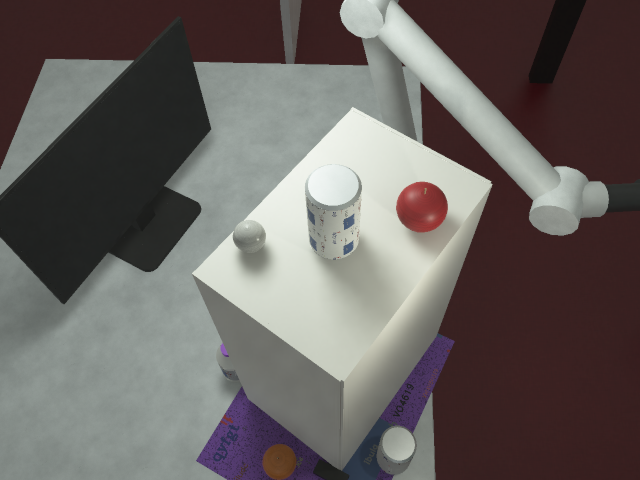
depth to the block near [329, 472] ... 116 centimetres
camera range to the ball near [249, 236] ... 76 centimetres
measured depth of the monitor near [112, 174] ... 125 centimetres
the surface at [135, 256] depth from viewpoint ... 143 centimetres
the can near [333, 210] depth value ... 68 centimetres
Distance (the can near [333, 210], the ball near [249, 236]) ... 13 centimetres
